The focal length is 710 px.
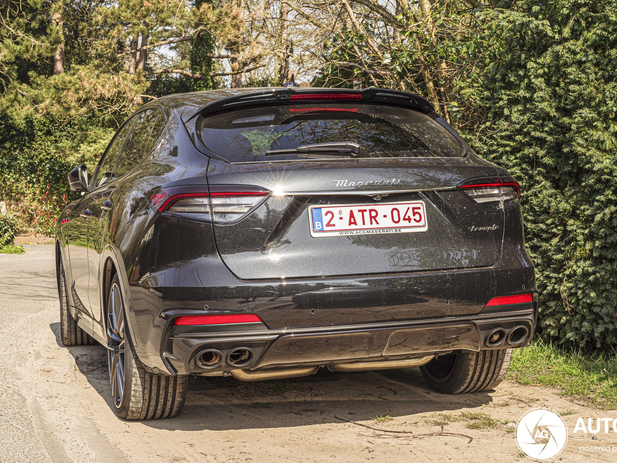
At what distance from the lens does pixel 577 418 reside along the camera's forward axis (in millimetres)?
4097

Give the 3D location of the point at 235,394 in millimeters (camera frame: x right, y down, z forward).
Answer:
(-481, 1081, 4697)

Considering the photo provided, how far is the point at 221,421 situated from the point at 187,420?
20 centimetres

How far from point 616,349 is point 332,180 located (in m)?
3.01

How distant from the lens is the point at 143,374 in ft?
12.6

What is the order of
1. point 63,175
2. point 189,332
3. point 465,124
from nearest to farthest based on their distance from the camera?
point 189,332, point 465,124, point 63,175

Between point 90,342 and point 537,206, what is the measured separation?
4.00 meters

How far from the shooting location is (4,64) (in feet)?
73.6

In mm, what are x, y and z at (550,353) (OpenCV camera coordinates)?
(1819, 916, 5359)

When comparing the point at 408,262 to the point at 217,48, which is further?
the point at 217,48

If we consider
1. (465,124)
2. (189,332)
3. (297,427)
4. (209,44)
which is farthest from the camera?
(209,44)

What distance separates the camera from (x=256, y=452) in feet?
11.8

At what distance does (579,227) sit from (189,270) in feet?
9.97

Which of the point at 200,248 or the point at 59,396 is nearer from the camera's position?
the point at 200,248

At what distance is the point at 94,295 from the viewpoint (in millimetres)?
4644

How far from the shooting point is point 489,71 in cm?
569

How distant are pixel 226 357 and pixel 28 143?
25.4 metres

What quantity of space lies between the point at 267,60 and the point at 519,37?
1331 cm

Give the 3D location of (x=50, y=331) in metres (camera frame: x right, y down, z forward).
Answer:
(-2.53, 0.98, 6.91)

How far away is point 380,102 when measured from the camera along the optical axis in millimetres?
4057

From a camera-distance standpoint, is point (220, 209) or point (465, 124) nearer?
point (220, 209)

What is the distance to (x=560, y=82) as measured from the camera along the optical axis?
5.21 metres

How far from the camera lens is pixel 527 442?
3677 mm
